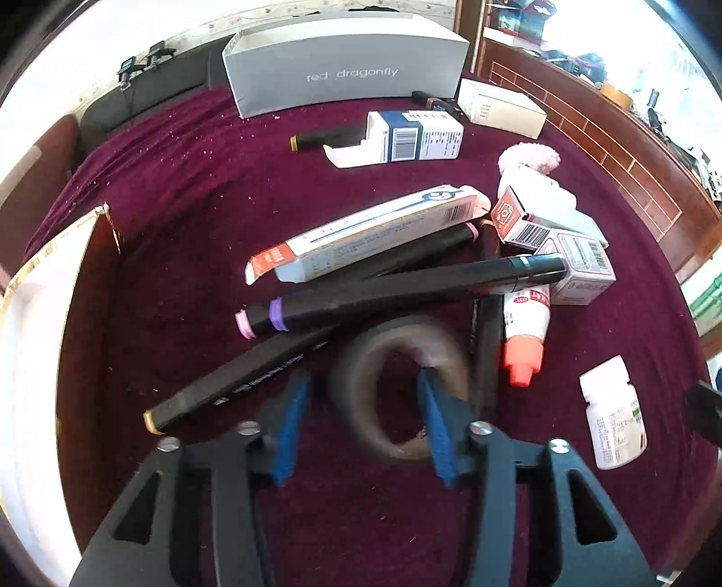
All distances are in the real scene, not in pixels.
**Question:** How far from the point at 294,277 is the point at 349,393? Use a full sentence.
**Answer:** A straight line from the point at 349,393 to the point at 294,277 would be 2.5 inches long.

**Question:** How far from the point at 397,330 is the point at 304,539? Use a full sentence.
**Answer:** A straight line from the point at 304,539 to the point at 397,330 would be 4.3 inches long.

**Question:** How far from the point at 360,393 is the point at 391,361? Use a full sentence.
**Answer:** A straight line from the point at 391,361 to the point at 360,393 would be 0.9 inches long.

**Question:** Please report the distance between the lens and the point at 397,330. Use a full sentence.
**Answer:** From where the picture was taken, the point at 397,330 is about 4.7 inches away.

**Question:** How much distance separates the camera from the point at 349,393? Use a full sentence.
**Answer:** The point at 349,393 is at a depth of 4.5 inches.

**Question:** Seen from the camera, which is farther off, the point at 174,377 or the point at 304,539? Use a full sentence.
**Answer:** Ranking the point at 174,377 and the point at 304,539 by depth, the farther comes out as the point at 174,377.

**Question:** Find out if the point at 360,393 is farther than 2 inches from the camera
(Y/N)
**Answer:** Y

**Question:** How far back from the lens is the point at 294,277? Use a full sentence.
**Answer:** The scene depth at the point at 294,277 is 5.3 inches.

